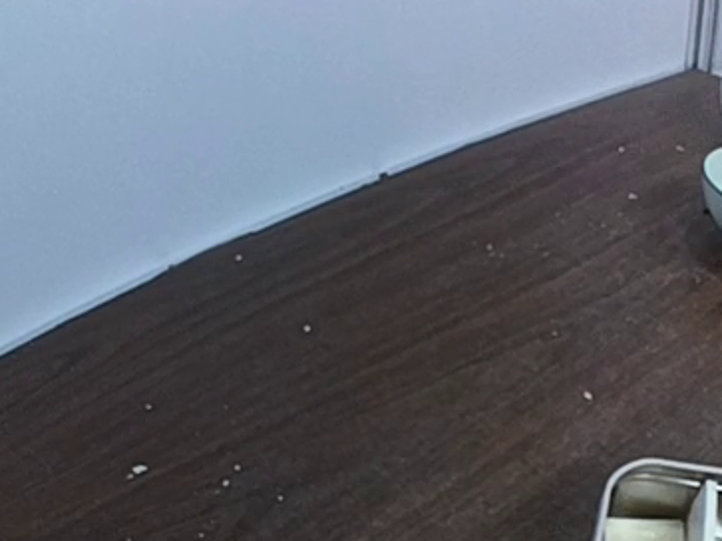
Prompt: Taking the point at <217, 426> as the closer one, how much farther is the point at <299, 146>?
Response: 18.8 cm.

Prompt: Relative to the camera, is the point at <671, 195> nearer than the point at <16, 394>? Return a boolean.
Response: False

Prompt: Say the depth of the point at <575, 231>.
Response: 47.7 cm.

